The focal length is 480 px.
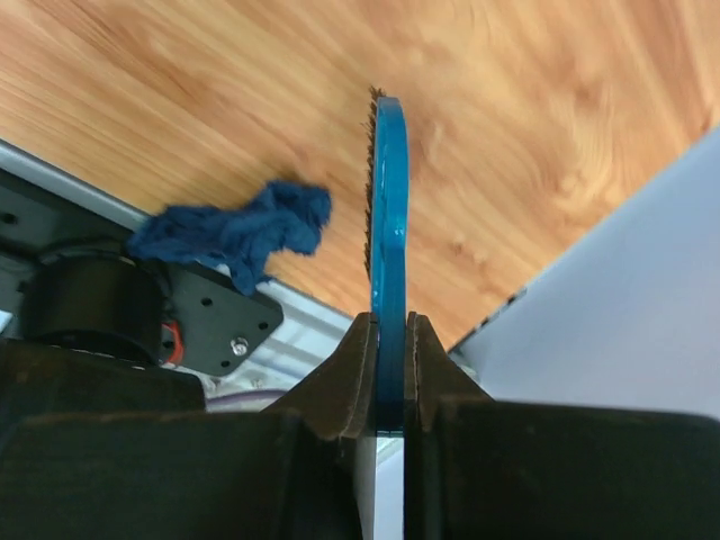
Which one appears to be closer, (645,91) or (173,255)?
(173,255)

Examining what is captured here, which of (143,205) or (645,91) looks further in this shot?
(645,91)

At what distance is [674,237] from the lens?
0.357m

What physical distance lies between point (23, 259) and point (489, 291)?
0.949ft

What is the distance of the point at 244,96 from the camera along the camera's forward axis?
225 mm

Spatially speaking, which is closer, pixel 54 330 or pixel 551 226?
pixel 54 330

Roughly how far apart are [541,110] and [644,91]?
0.224ft

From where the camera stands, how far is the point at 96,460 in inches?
1.31

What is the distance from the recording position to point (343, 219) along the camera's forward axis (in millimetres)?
284

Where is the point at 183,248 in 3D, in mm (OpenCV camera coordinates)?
(-86, -11, 242)

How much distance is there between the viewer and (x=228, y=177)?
24.9 centimetres

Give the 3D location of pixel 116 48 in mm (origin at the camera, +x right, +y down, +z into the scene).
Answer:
(-99, -90, 201)

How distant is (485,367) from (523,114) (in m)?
0.247

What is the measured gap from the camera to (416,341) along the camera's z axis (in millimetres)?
110

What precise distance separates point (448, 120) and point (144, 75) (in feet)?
0.485

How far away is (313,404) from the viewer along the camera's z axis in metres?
0.077

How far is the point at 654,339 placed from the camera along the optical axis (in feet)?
1.113
